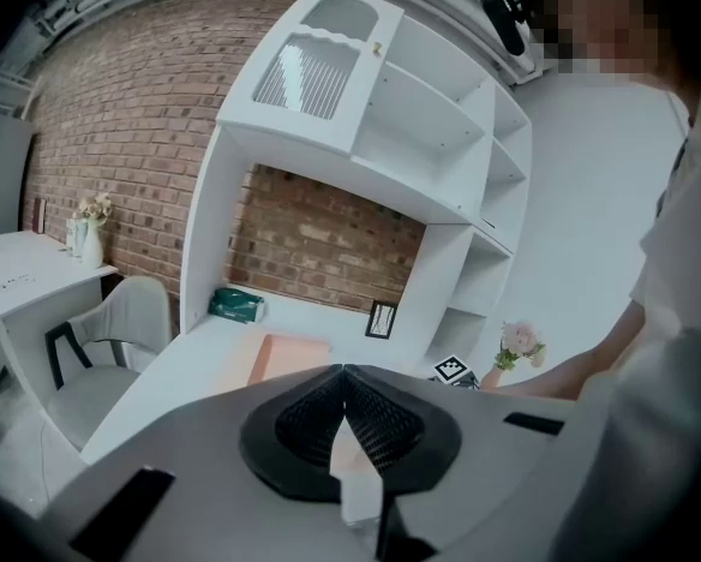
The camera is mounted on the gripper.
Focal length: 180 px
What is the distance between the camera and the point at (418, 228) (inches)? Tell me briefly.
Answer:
The point at (418, 228) lies at roughly 30.5 inches from the camera.
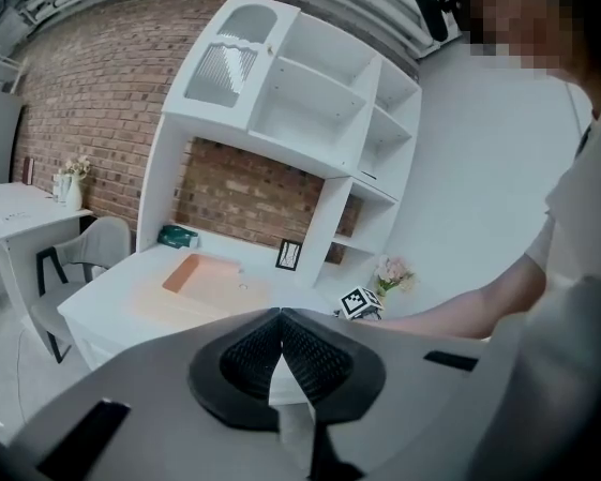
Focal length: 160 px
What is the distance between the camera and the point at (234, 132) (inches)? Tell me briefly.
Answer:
The point at (234, 132) lies at roughly 17.3 inches from the camera.
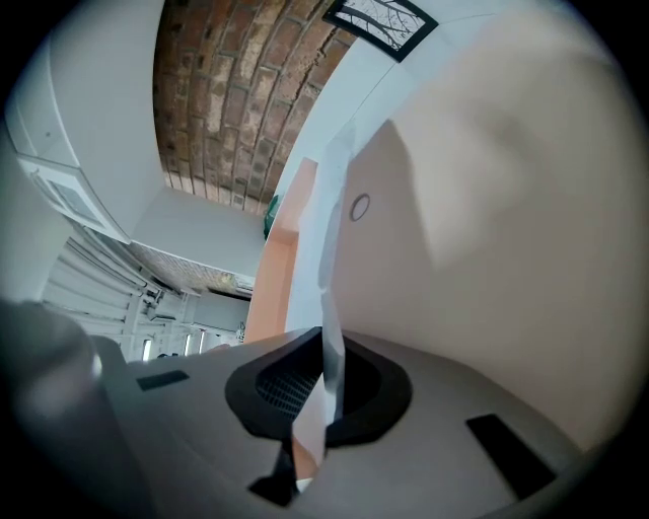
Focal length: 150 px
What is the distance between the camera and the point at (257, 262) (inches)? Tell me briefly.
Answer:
The point at (257, 262) lies at roughly 19.0 inches from the camera.
